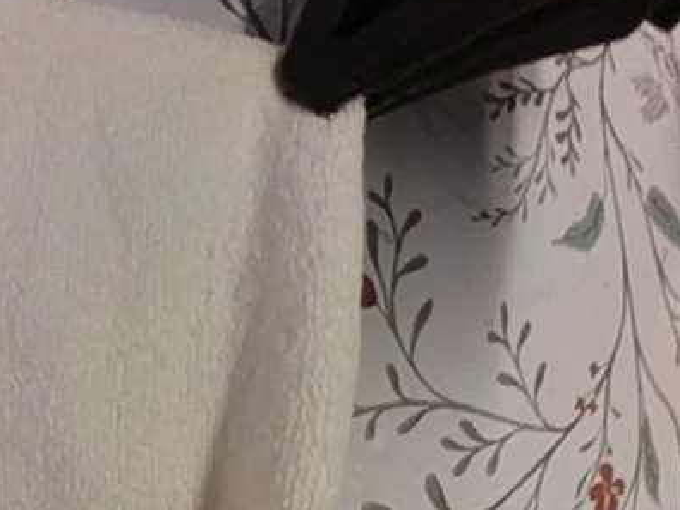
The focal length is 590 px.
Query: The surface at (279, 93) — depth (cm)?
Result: 12.0
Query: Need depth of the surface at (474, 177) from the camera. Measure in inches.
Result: 5.9
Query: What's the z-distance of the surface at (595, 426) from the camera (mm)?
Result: 149
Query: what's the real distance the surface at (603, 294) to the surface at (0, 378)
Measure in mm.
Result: 155
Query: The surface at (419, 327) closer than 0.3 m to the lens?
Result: Yes
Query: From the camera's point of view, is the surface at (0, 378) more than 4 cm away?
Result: Yes
